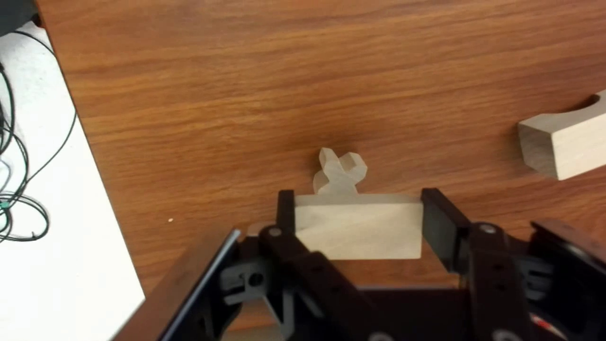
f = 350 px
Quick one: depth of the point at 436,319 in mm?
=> 85 mm
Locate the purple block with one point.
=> I don't see any purple block in this image.
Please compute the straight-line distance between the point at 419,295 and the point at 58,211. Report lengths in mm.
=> 1183 mm
